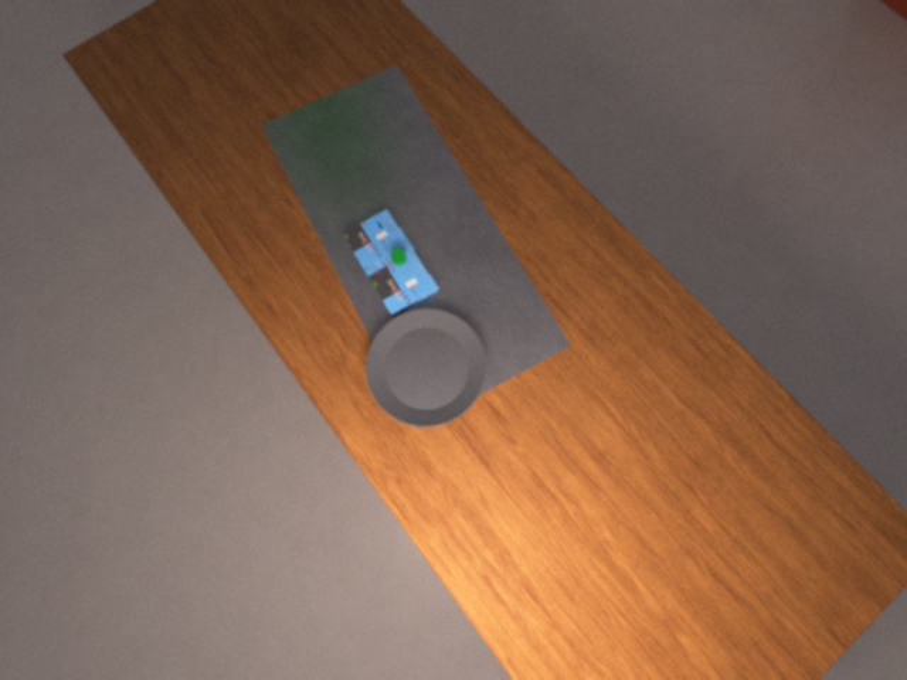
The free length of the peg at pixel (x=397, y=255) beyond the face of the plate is 15 millimetres.
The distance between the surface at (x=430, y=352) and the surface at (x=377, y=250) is 200 millimetres.
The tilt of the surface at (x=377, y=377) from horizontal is 32°.
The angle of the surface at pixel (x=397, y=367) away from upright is 90°.
